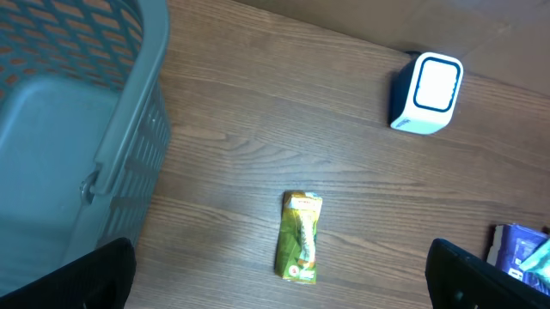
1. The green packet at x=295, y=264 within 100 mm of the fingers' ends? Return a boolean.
false
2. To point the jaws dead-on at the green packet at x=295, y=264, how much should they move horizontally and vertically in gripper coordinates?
right by 28 mm, down by 256 mm
